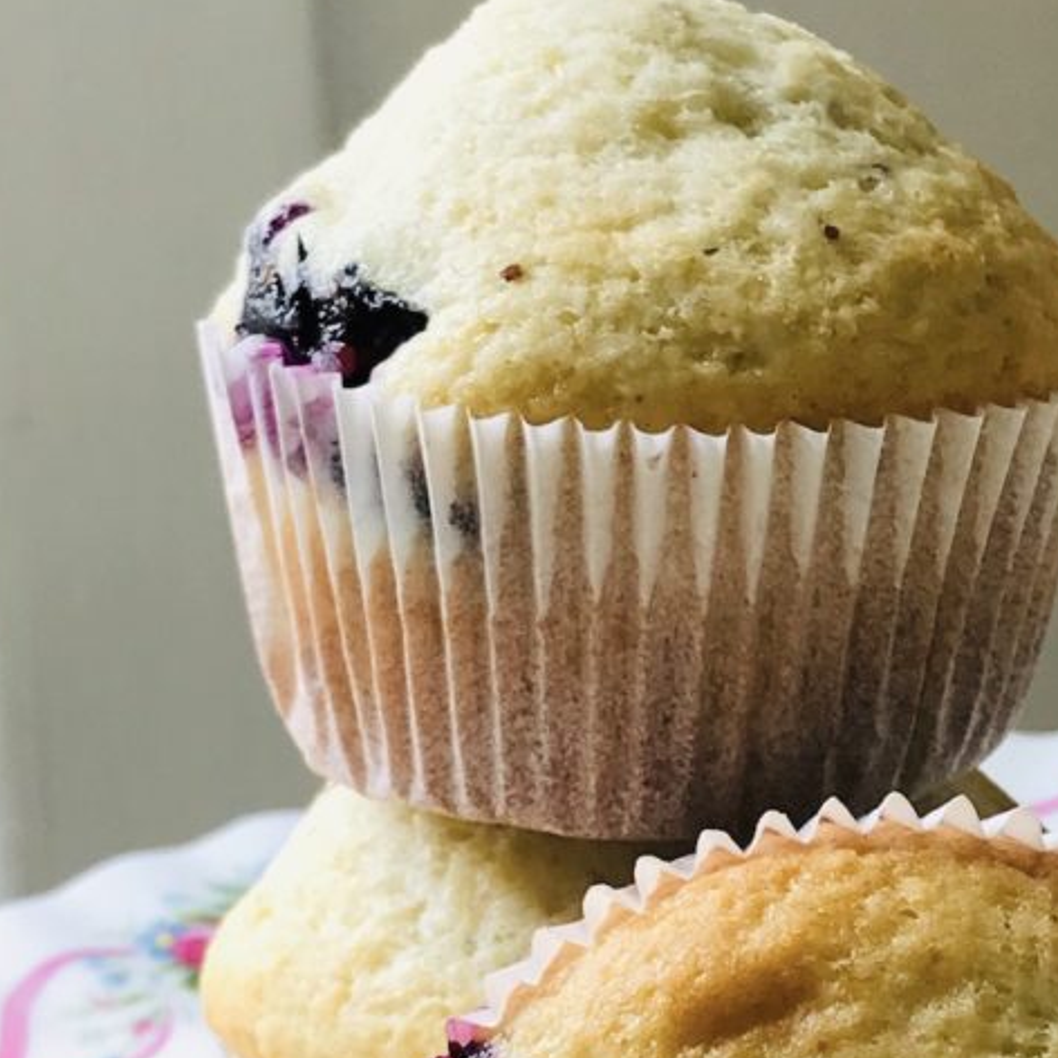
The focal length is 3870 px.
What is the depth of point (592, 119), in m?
0.290
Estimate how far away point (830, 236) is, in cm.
28.5
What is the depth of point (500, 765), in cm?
29.9
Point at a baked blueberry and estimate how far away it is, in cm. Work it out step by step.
Position in the image: (317, 303)
Opposite edges: (245, 247), (388, 355)
Span in the image = sqrt((388 - 245)^2 + (355 - 247)^2) = 179 px
Actual span ≈ 1.4 cm
Depth = focal length * actual span / span in the image = 3870 * 1.4 / 179 = 30.3 cm
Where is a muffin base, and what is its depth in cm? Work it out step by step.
Position in the image: (644, 599)
Opposite edges: (245, 579), (1050, 606)
Span in the image = sqrt((1050 - 245)^2 + (606 - 579)^2) = 805 px
Actual span ≈ 6.2 cm
Depth = focal length * actual span / span in the image = 3870 * 6.2 / 805 = 29.8 cm
